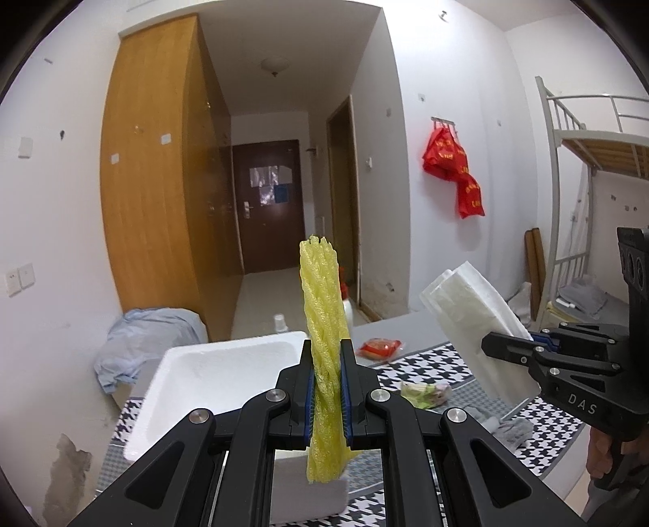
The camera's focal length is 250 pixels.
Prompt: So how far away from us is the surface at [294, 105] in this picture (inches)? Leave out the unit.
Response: 117.6

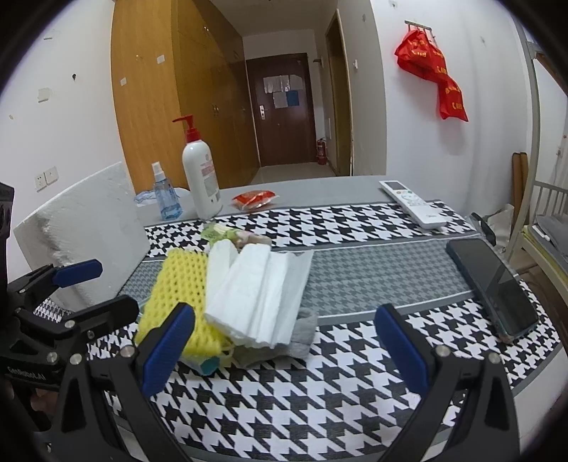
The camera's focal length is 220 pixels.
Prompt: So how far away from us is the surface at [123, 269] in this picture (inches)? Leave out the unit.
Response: 10.0

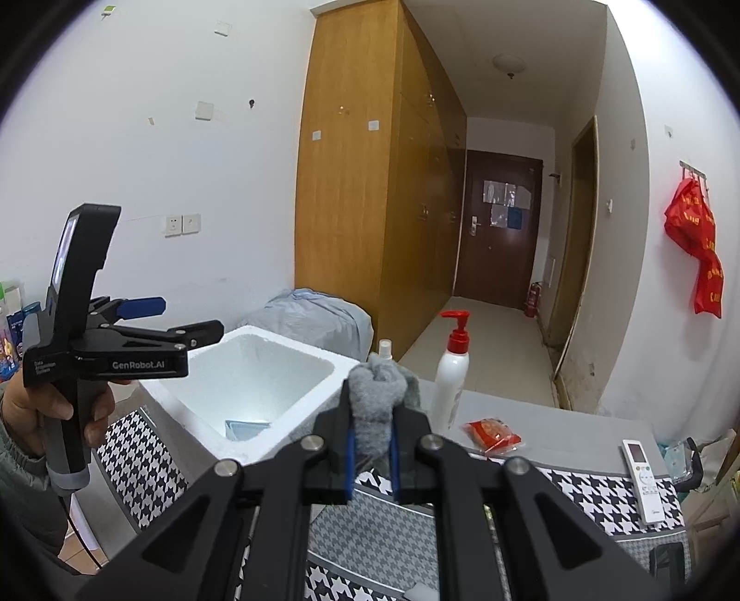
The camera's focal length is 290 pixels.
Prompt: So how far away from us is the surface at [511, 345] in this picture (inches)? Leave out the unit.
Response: 96.0

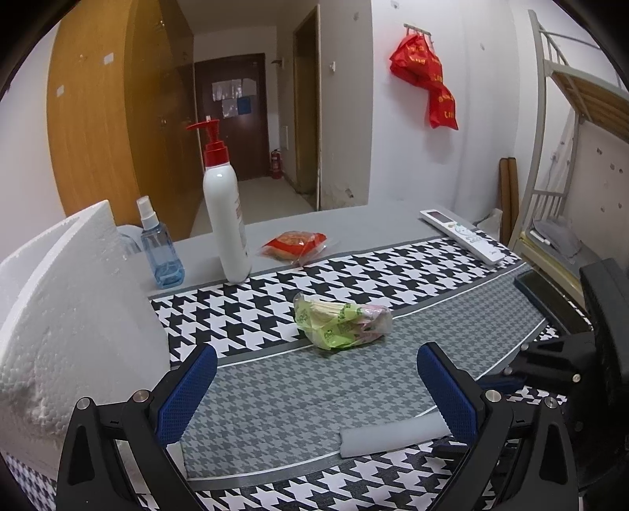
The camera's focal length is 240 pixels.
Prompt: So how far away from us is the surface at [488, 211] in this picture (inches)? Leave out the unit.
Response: 68.6

